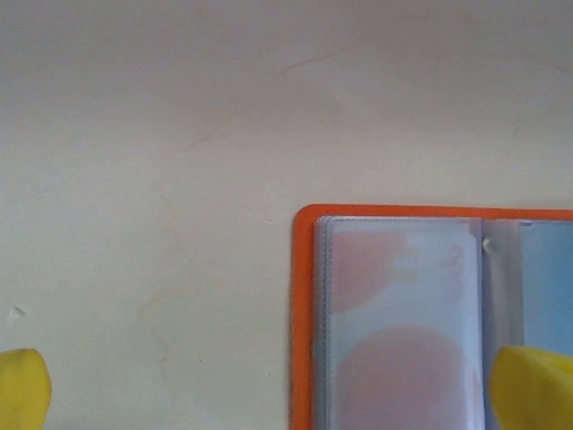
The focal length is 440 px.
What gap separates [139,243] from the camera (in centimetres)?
14.8

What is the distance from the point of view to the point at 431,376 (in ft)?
0.549

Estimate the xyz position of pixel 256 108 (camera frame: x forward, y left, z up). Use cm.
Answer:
(15.9, 1.1, 3.8)

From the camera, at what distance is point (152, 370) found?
0.482ft

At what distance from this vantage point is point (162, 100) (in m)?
0.152

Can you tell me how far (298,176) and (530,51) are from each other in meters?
0.112

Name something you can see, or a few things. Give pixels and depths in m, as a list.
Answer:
- card holder [405, 331]: 0.166 m

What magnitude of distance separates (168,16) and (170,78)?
0.075 feet

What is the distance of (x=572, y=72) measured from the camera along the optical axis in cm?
18.8

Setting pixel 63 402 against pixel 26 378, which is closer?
pixel 26 378

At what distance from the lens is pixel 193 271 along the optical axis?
0.497 ft

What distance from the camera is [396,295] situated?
166 millimetres

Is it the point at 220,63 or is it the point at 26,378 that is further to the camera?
the point at 220,63

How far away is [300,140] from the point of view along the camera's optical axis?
0.162m

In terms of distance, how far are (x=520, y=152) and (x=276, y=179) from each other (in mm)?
100

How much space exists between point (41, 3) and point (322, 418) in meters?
0.174

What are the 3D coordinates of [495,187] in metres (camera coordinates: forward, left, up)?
(0.177, -0.082, 0.011)

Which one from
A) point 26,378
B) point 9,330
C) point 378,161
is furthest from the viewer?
point 378,161
